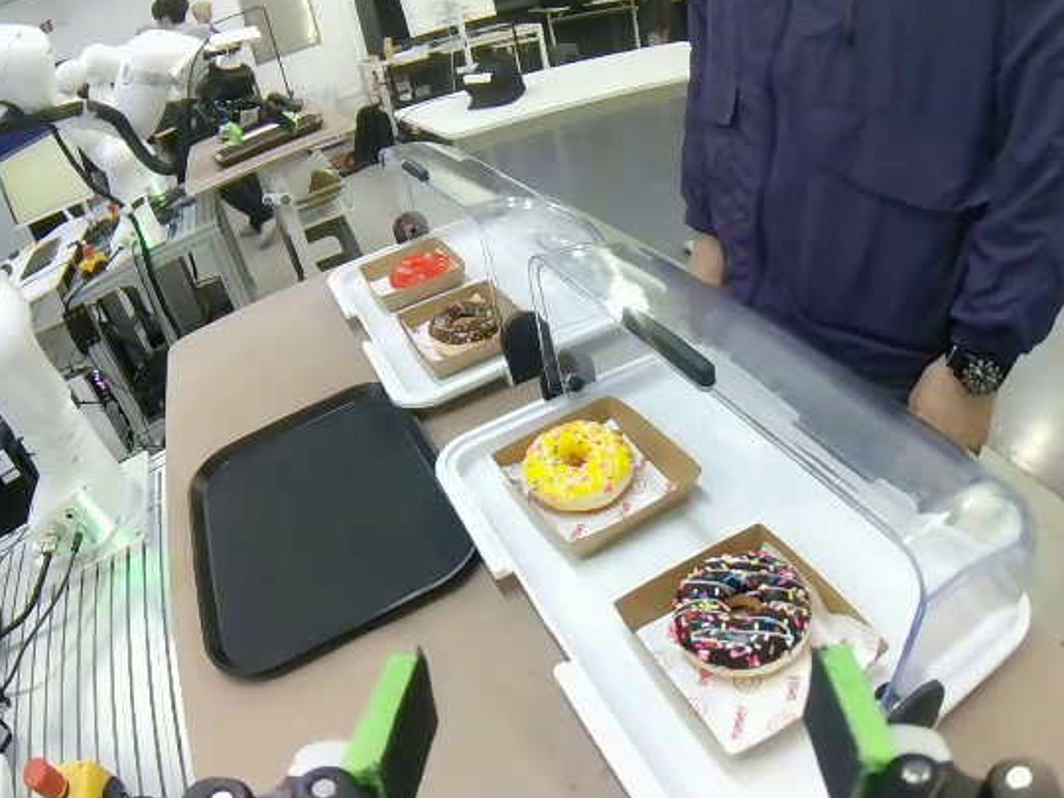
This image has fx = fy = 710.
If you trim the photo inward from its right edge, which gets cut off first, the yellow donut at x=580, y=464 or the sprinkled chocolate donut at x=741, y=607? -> The sprinkled chocolate donut
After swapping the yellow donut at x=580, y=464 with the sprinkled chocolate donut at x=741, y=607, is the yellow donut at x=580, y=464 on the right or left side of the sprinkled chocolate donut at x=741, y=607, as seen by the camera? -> Right
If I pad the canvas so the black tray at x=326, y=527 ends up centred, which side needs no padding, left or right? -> Right
